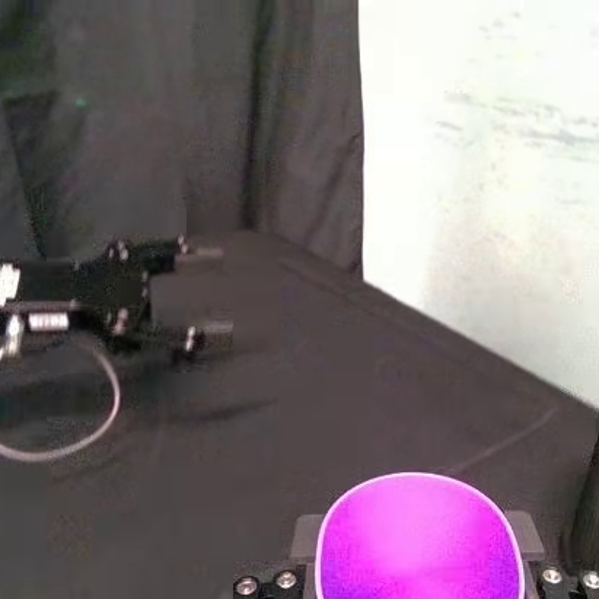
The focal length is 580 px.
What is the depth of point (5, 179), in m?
0.68
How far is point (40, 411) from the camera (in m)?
0.44
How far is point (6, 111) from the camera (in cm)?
65.7
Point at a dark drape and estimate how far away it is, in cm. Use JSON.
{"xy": [163, 117], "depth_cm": 75.5}
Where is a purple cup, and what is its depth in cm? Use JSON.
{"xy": [420, 574], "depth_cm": 16.8}
